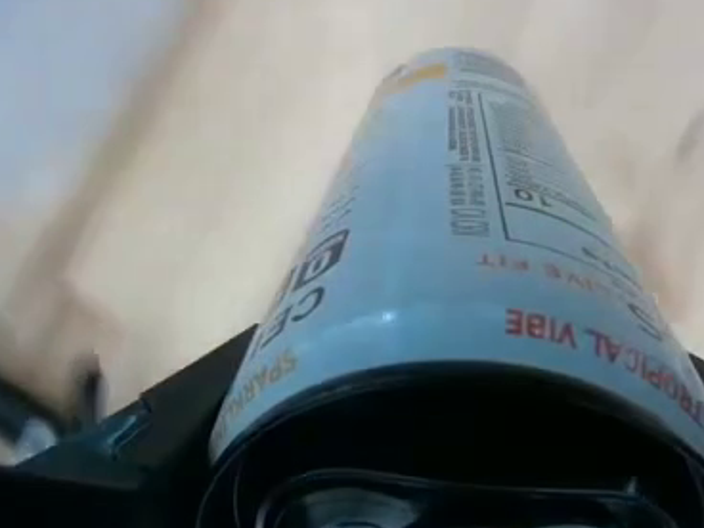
Depth difference? the spot at 85,79 vs. the silver soda can seen at 486,240. [inches]
about 9.5 inches
What's the depth of the spot at 697,194 in this frame? [inches]
about 11.7 inches
Between the spot at 330,330 and the spot at 22,243, which is further from where the shot was taken?
the spot at 22,243
